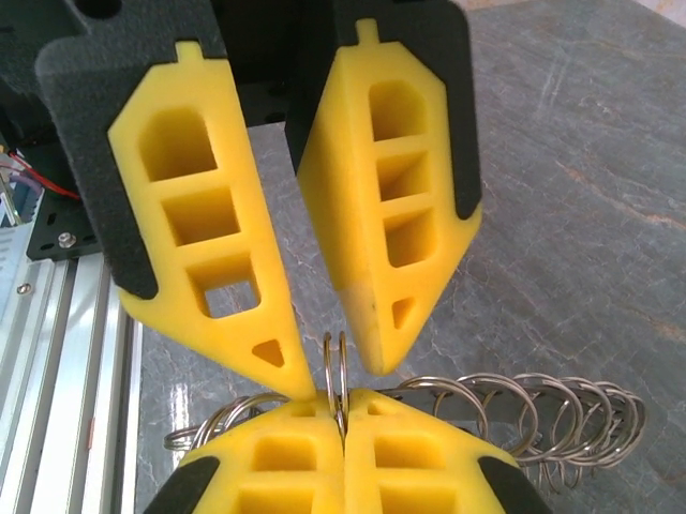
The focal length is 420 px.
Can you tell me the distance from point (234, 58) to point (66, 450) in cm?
27.5

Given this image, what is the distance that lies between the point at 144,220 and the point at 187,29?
0.030 metres

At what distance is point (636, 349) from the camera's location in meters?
0.278

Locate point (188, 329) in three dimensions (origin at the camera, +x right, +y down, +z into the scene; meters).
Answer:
(-0.027, 0.013, 0.070)

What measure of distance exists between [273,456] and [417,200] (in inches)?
2.09

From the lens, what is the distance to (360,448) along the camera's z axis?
66 millimetres

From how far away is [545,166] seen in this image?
0.399 m

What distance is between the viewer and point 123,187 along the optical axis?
6.4cm

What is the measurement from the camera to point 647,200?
0.364 meters

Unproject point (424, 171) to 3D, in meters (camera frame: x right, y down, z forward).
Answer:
(0.015, -0.016, 0.081)

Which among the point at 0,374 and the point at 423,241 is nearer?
the point at 423,241

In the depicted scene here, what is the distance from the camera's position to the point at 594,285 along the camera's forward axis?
312 mm

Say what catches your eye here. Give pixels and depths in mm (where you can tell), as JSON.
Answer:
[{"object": "grey marbled table", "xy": [599, 161], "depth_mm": 400}, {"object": "large grey metal keyring", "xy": [537, 411]}]

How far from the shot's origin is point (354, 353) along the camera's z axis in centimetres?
28.7

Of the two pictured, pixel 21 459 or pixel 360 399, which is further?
pixel 21 459

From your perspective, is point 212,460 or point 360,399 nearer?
point 212,460

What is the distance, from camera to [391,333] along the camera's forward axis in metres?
0.083

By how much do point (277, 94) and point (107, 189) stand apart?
0.210 feet
